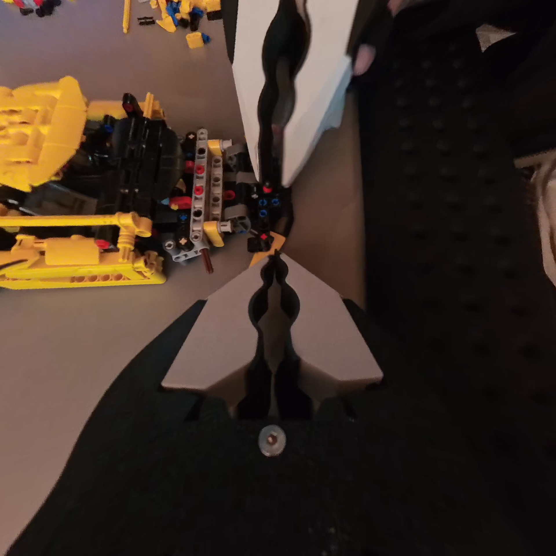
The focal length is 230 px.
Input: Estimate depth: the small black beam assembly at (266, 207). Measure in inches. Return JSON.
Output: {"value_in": 5.9}
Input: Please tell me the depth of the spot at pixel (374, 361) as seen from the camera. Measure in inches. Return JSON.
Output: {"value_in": 2.8}
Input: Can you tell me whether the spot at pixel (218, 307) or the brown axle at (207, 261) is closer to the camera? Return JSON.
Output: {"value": "spot at pixel (218, 307)"}
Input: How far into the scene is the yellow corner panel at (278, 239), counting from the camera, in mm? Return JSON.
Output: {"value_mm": 161}
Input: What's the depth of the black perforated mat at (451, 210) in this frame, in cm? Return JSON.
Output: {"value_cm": 14.7}
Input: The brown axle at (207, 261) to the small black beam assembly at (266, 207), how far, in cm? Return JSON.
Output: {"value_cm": 5.1}
